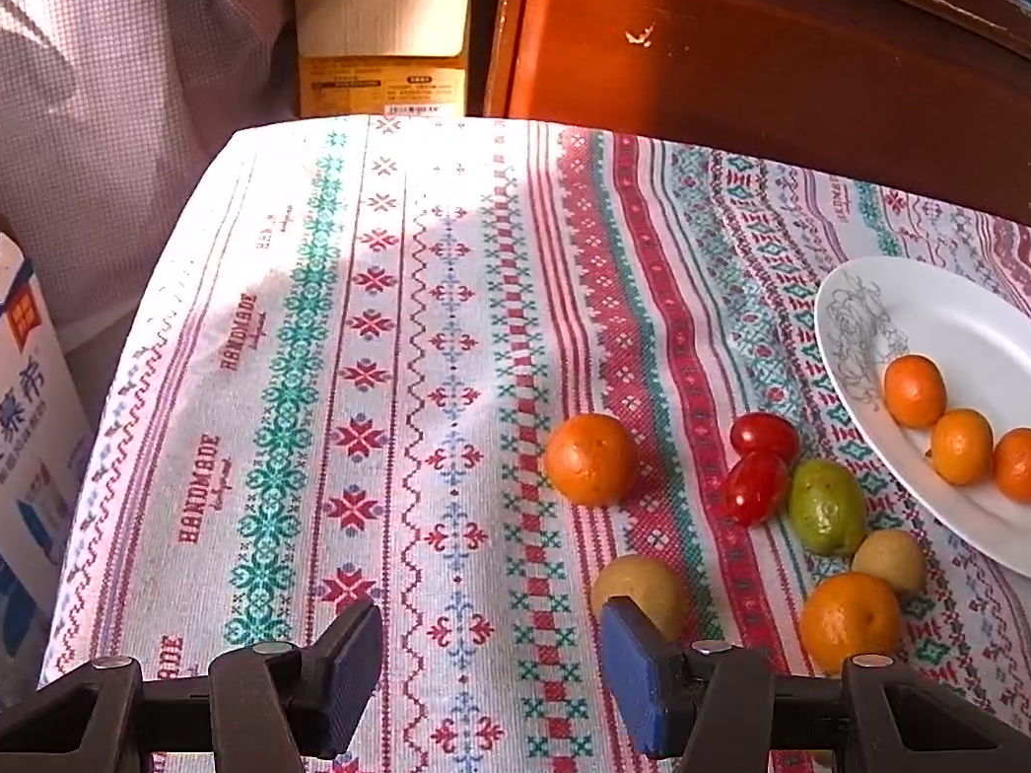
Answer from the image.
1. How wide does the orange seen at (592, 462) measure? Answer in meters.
0.029 m
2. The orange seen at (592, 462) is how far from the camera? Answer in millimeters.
224 mm
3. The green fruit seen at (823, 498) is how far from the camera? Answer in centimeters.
22.6 cm
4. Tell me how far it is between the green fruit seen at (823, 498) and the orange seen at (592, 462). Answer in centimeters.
8.0 cm
